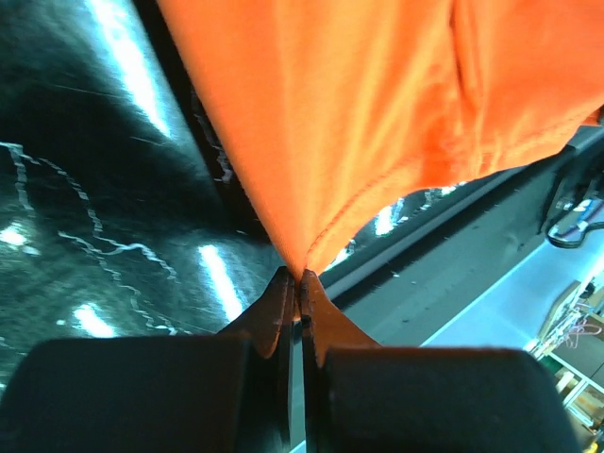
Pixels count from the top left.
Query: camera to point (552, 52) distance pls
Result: Around 17.9 cm
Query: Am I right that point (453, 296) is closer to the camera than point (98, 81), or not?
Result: No
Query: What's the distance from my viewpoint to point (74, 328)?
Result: Around 12.5 cm
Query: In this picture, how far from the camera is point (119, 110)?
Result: Around 10.0 cm
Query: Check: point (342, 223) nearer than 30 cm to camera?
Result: Yes
